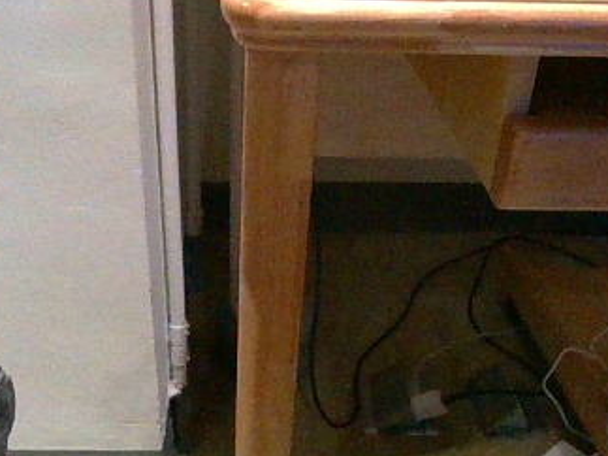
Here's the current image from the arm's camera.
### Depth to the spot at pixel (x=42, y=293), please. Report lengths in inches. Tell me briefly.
The camera is 31.0 inches from the spot at pixel (x=42, y=293).

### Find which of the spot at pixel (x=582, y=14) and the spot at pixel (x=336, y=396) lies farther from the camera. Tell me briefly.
It's the spot at pixel (x=336, y=396).

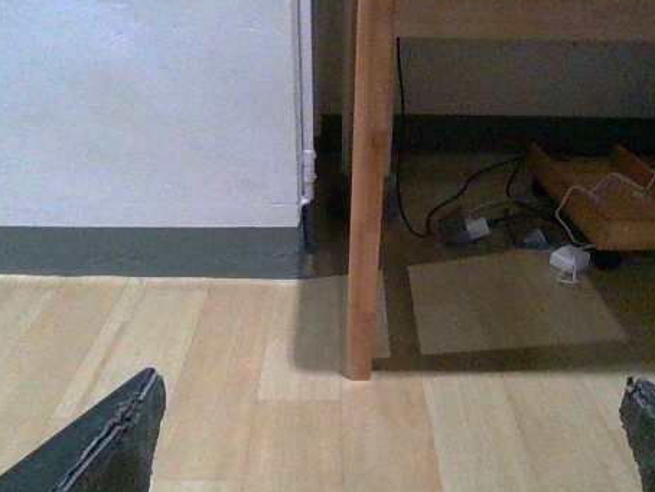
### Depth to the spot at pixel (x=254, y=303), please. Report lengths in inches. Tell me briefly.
The camera is 39.7 inches from the spot at pixel (x=254, y=303).

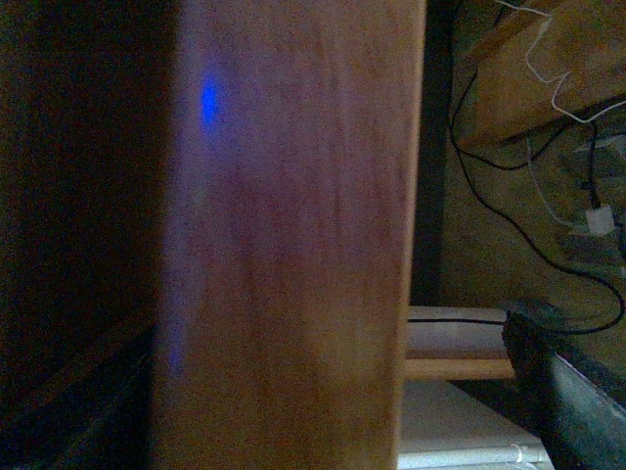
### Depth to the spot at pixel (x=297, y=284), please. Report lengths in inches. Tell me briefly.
The camera is 2.6 inches from the spot at pixel (x=297, y=284).

